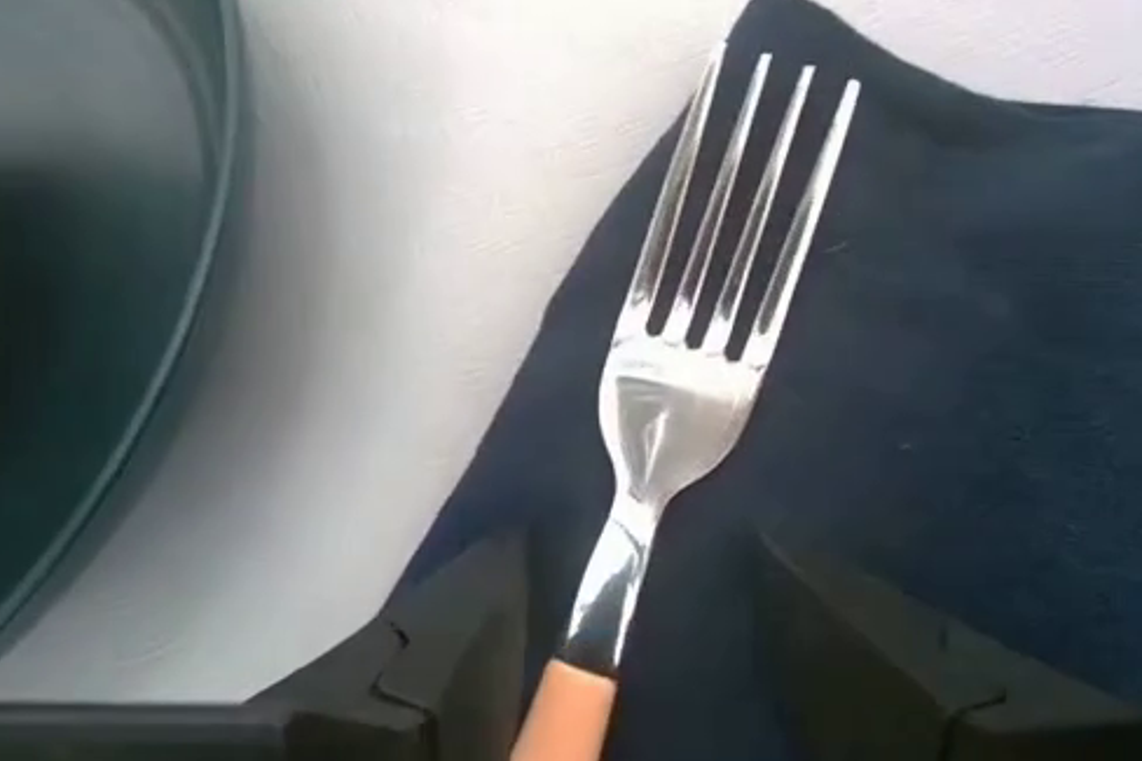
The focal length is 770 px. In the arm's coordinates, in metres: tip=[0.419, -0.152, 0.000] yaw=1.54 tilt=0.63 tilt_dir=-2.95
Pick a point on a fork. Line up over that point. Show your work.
Fork: pixel (668, 415)
Going straight down, the gripper lands at: (639, 549)
Offset right in the picture: about 0.004 m
Offset up in the picture: about 0.019 m
Picture right, in the arm's axes = (cos(yaw), sin(yaw)) = (cos(1.54), sin(1.54)) = (0.031, 1.000)
Picture up, in the arm's axes = (-sin(yaw), cos(yaw)) = (-1.000, 0.031)
Move = offset right * picture right + offset up * picture up = 0.004 * (0.031, 1.000) + 0.019 * (-1.000, 0.031) = (-0.019, 0.005) m
Goal = tip + move = (0.419, -0.152) + (-0.019, 0.005) = (0.400, -0.147) m
Length of the move = sqrt((-0.019)^2 + 0.005^2) = 0.01965 m
Lined up already (within 0.02 m)? 0.01965 < 0.02, so yes
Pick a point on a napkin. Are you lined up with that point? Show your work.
Napkin: pixel (1030, 415)
Going straight down, the gripper lands at: (639, 549)
Offset right in the picture: about 0.054 m
Offset up in the picture: about 0.018 m
Picture right, in the arm's axes = (cos(yaw), sin(yaw)) = (cos(1.54), sin(1.54)) = (0.031, 1.000)
Picture up, in the arm's axes = (-sin(yaw), cos(yaw)) = (-1.000, 0.031)
Move = offset right * picture right + offset up * picture up = 0.054 * (0.031, 1.000) + 0.018 * (-1.000, 0.031) = (-0.016, 0.055) m
Goal = tip + move = (0.419, -0.152) + (-0.016, 0.055) = (0.403, -0.097) m
Length of the move = sqrt((-0.016)^2 + 0.055^2) = 0.057 m
Lined up (within 0.02 m)? 0.057 >= 0.02, so no
